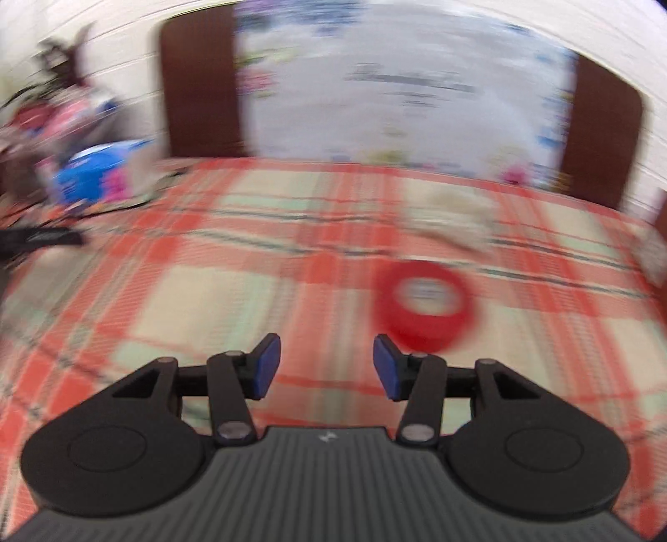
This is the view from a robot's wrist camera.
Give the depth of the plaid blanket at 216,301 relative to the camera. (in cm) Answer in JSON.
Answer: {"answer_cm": 21.0}
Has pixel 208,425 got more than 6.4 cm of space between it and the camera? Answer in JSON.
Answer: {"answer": true}
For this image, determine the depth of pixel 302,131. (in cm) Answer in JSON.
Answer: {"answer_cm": 40.9}
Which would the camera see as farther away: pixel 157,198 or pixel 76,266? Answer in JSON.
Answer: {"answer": "pixel 157,198"}
